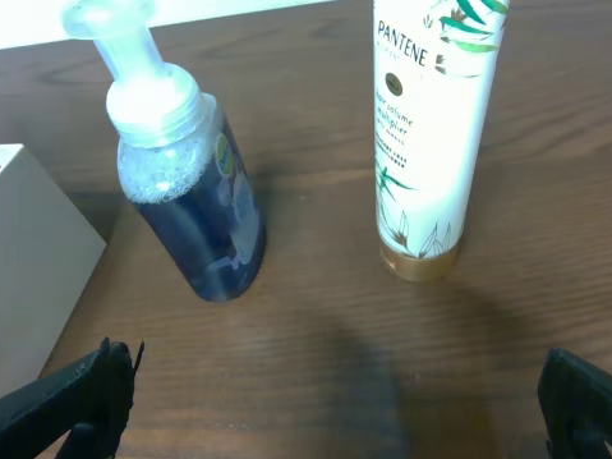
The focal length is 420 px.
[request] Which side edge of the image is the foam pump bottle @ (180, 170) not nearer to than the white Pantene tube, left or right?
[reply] right
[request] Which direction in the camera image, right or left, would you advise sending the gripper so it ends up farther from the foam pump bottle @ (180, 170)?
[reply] right
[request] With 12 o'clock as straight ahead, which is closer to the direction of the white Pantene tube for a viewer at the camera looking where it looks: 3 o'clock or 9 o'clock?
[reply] 3 o'clock
